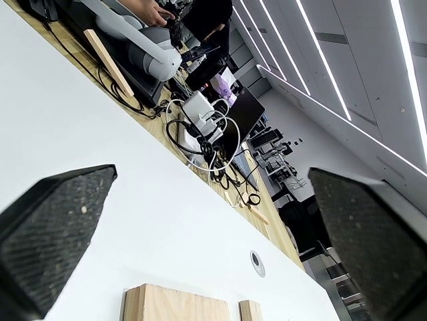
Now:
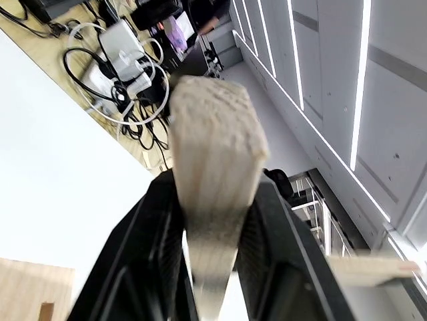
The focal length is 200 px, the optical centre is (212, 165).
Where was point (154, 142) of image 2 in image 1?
[228, 181]
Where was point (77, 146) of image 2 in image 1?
[192, 195]
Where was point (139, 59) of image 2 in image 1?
[211, 116]
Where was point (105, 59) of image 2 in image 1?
[190, 123]
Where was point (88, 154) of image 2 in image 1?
[198, 200]
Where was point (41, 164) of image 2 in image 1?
[179, 214]
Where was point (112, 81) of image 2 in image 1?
[196, 138]
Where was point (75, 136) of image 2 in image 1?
[188, 188]
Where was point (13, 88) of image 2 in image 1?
[152, 161]
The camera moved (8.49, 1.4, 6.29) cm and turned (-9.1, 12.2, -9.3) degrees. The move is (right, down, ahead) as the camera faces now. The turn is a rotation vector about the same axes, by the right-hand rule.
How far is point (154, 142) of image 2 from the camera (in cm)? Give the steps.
Same point in image 1: (228, 181)
Lens distortion: small
Without the rotation = (228, 181) rotated by (9.1, -12.2, 9.3) degrees = (185, 148)
Parallax in x = 185 − 154 = 31 px
Pixels from centre = 185 − 212 = -27 px
Depth = (focal length × move right − pixels from centre × move ahead) / parallax = (200 × 8.49 − (-27) × 6.29) / 31 = (1698 − (-169.83)) / 31 = 1867.83 / 31 = 60.3 cm
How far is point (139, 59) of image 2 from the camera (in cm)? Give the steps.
Same point in image 1: (211, 116)
Lens distortion: small
Without the rotation = (211, 116) rotated by (9.1, -12.2, 9.3) degrees = (178, 76)
Parallax in x = 178 − 139 = 39 px
Pixels from centre = 178 − 212 = -34 px
Depth = (focal length × move right − pixels from centre × move ahead) / parallax = (200 × 8.49 − (-34) × 6.29) / 39 = (1698 − (-213.86)) / 39 = 1911.86 / 39 = 49.0 cm
